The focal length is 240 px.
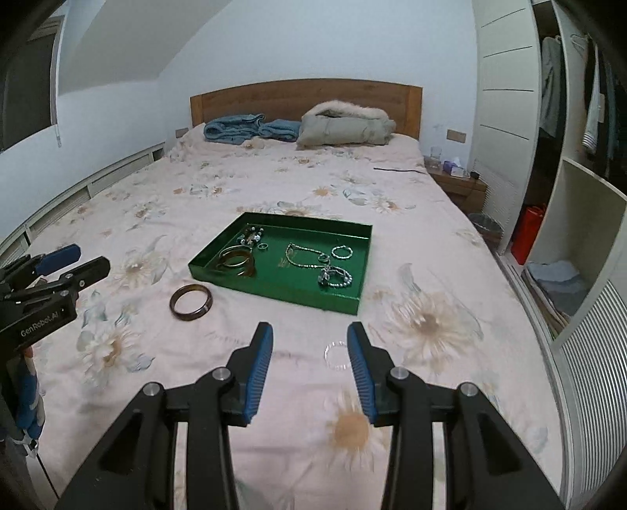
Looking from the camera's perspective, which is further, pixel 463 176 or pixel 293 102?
pixel 293 102

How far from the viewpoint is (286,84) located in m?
1.409

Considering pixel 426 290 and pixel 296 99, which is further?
pixel 296 99

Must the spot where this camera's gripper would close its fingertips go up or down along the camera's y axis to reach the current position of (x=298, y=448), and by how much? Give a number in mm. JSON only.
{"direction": "down", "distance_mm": 149}

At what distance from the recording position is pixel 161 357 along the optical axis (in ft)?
0.880

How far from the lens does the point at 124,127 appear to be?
1.334 metres

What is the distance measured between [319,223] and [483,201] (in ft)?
4.727

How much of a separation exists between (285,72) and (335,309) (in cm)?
181.8

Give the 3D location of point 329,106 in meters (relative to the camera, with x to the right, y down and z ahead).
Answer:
(0.119, -0.951, 1.224)

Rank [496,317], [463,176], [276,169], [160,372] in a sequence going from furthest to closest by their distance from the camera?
[463,176], [276,169], [496,317], [160,372]

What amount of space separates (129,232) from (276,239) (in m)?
0.469

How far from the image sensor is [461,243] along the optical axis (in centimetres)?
47.7

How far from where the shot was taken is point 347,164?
101.0cm

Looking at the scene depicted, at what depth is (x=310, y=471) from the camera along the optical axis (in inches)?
6.68

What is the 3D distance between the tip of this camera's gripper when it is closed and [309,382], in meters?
0.159

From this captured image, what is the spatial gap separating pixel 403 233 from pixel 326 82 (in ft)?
4.873

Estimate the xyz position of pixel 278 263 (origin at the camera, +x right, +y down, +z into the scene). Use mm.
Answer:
(-58, -1, 436)

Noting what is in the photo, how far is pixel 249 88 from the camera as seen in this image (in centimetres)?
145.8

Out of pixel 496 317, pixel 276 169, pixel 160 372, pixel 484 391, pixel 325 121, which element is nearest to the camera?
pixel 484 391

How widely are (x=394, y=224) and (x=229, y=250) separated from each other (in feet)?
1.252

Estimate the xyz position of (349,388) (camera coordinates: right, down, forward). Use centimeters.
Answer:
(4.5, 14.1, 24.5)

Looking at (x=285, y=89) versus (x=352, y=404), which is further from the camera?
(x=285, y=89)

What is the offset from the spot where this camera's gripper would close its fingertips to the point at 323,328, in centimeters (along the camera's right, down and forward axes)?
(1.7, 5.1, 18.8)

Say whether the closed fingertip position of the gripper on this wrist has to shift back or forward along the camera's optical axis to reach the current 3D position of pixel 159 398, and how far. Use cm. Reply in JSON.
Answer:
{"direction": "back", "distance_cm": 7.1}

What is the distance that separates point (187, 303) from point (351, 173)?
0.783 meters

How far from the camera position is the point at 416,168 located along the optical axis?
103.0cm

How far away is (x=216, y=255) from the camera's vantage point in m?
0.457
